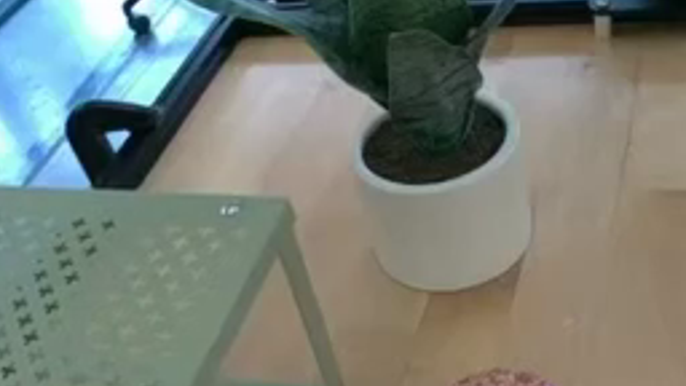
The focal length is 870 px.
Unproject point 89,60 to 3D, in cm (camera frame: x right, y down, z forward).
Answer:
(-80.0, -41.0, 283.0)

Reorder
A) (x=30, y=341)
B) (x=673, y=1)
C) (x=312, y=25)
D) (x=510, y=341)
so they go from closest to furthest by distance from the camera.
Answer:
1. (x=30, y=341)
2. (x=312, y=25)
3. (x=510, y=341)
4. (x=673, y=1)

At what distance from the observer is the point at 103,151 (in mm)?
698

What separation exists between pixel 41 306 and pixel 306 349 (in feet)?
0.58

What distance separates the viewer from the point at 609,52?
0.64m

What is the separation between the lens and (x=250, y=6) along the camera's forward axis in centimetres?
40.4

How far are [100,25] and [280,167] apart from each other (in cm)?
256.0

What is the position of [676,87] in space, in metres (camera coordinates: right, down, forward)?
(0.224, -0.070, 0.594)

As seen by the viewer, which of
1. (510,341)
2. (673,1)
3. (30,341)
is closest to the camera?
(30,341)

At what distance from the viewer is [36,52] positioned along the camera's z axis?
2.96 metres

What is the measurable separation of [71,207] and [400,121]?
167 mm

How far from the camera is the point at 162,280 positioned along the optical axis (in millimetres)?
341

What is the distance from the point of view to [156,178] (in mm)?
649

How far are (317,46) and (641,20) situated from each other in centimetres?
33.5

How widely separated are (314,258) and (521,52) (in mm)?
245

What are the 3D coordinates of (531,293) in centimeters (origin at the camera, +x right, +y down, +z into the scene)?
(10.4, 5.6, 47.7)

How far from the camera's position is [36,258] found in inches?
14.50

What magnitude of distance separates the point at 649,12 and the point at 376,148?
272 mm

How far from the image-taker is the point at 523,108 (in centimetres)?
61.4

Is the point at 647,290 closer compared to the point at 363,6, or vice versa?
the point at 363,6

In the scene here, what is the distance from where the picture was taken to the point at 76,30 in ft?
9.90

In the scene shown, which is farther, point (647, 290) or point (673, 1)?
point (673, 1)

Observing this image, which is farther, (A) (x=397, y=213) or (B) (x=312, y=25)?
(A) (x=397, y=213)
